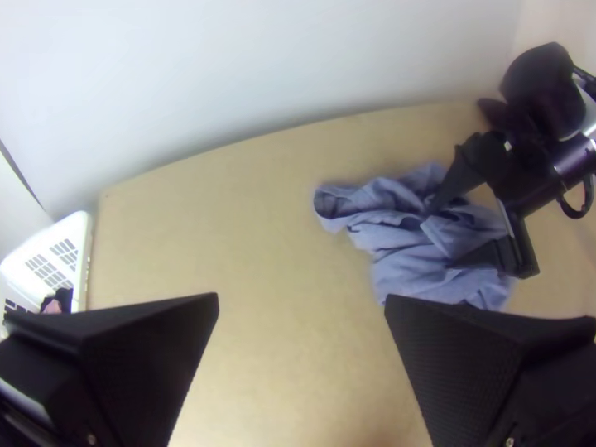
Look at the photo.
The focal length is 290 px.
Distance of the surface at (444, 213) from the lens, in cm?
About 34.6 centimeters
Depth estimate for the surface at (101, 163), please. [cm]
About 67.9 centimeters
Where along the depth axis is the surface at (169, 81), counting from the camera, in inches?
About 23.2 inches
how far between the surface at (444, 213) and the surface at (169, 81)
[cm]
About 65.9 centimeters
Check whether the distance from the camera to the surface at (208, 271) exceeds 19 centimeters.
Yes
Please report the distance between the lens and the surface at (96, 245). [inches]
About 17.5 inches
